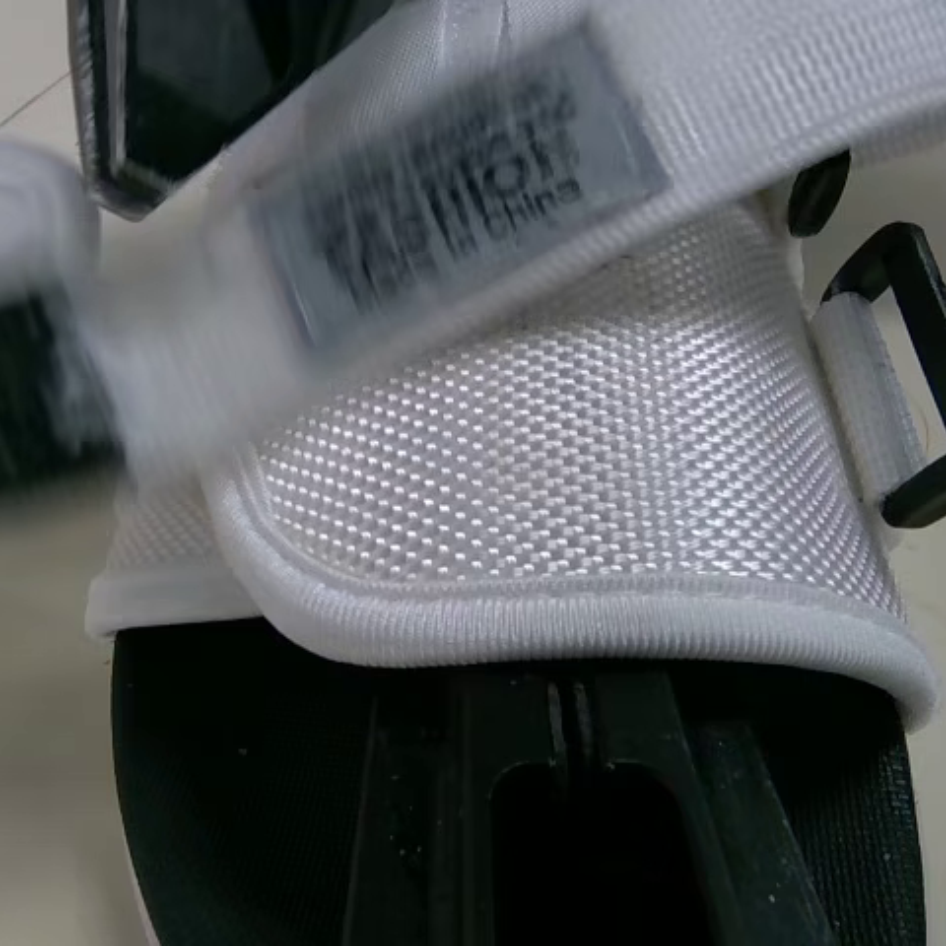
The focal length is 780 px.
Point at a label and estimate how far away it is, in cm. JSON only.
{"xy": [395, 227], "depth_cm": 7.5}
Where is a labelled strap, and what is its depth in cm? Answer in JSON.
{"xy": [883, 448], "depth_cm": 9.7}
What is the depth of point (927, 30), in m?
0.073
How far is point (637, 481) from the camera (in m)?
0.072
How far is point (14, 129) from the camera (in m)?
0.264
